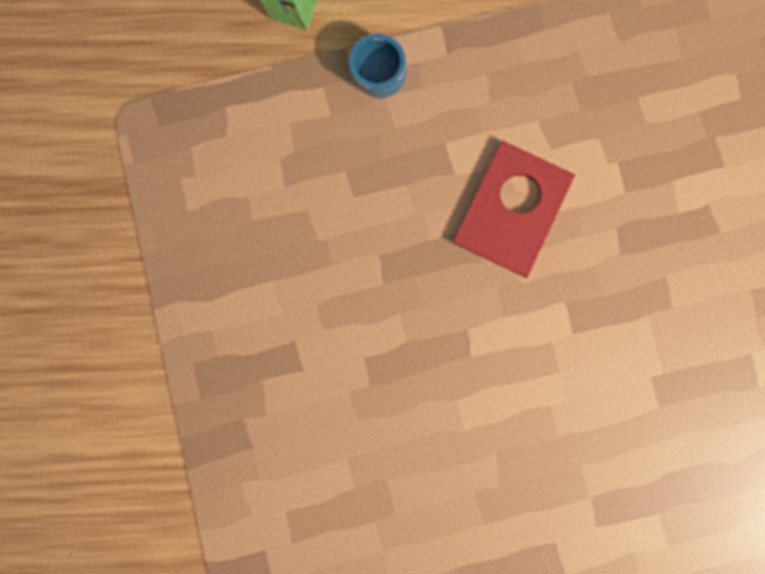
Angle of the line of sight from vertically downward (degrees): 5
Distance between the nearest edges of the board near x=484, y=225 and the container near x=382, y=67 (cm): 7.6
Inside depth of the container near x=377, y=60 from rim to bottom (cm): 2.4
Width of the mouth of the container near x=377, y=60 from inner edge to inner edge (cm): 3.0
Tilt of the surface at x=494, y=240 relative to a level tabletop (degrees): 0
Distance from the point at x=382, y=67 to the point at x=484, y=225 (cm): 12.7
